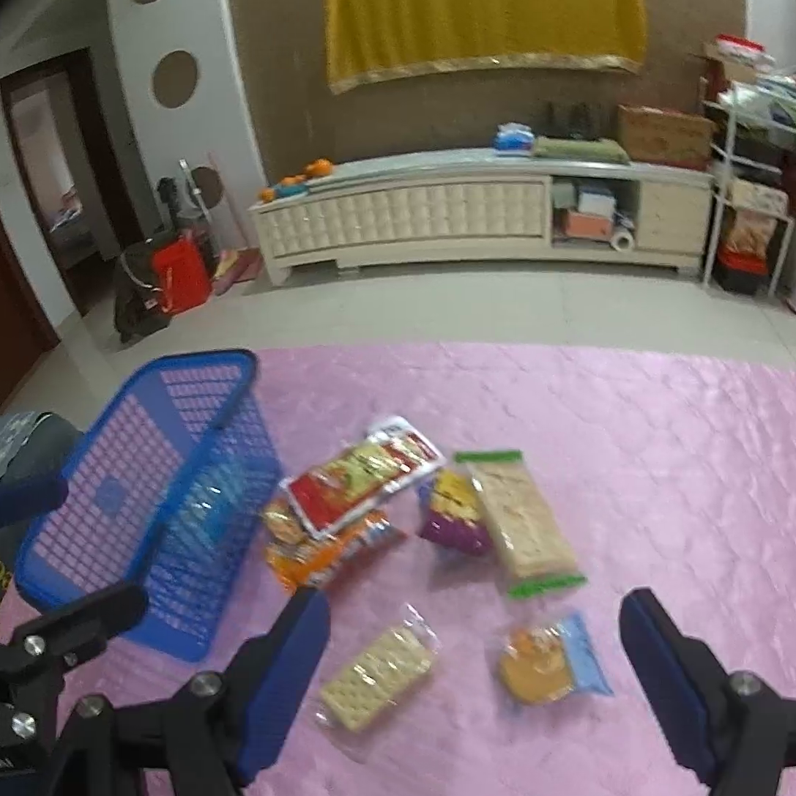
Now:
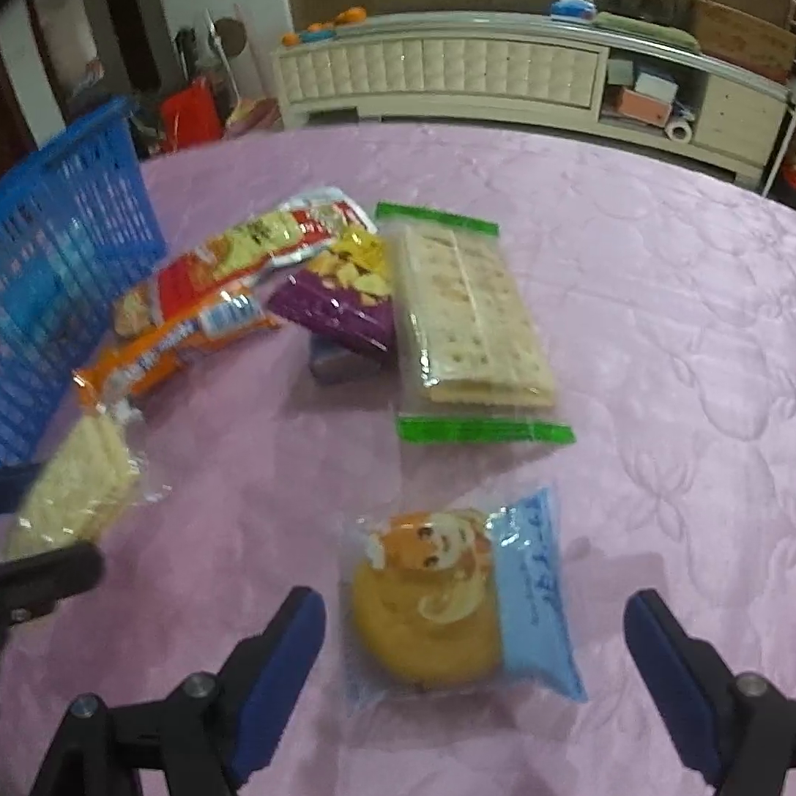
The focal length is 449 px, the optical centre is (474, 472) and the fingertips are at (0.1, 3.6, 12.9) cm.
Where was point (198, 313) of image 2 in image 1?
[359, 533]
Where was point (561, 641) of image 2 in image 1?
[598, 672]
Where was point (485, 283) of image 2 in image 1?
[526, 500]
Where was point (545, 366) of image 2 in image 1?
[565, 544]
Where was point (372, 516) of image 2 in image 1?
[498, 635]
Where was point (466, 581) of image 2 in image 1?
[553, 655]
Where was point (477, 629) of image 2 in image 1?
[561, 673]
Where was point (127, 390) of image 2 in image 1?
[324, 586]
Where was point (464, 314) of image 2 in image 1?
[523, 526]
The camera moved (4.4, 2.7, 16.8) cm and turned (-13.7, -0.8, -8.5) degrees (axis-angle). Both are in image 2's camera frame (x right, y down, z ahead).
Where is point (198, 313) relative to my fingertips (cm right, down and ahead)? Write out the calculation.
Same point in image 1: (359, 533)
Lens distortion: too large to triangulate
Estimated depth ≈ 16.8 cm
Right of the camera ≈ -12.7 cm
Down from the camera ≈ -7.3 cm
Offset = (right, down, depth) − fingertips = (-12.7, -7.3, 16.8) − (0.1, 3.6, 12.9) = (-12.8, -10.9, 3.9) cm
Would closing now pinch that exact spot? no
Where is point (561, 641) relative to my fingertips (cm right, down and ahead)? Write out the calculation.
Same point in image 1: (598, 672)
Lens distortion: too large to triangulate
Estimated depth ≈ 11.9 cm
Right of the camera ≈ 2.5 cm
Down from the camera ≈ 4.8 cm
Offset = (right, down, depth) − fingertips = (2.5, 4.8, 11.9) − (0.1, 3.6, 12.9) = (2.4, 1.2, -1.0) cm
Would closing now pinch that exact spot? maybe
